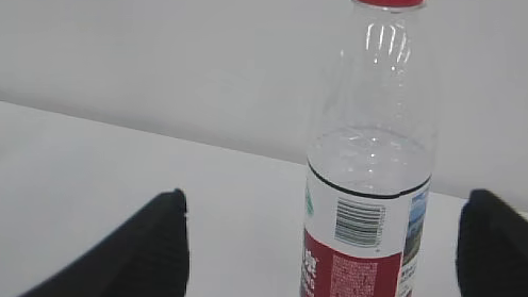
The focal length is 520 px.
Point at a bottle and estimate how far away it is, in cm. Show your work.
Location: (373, 133)
Edges: (308, 159), (430, 171)
Span in the image = √((430 - 308)² + (171 - 159)²) = 123 px
Real span ≈ 5.8 cm
Distance from the camera = focal length · real span / span in the image = 520 · 5.8 / 123 = 24.5 cm
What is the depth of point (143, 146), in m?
0.50
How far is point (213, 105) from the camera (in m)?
0.51
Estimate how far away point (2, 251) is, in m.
0.37
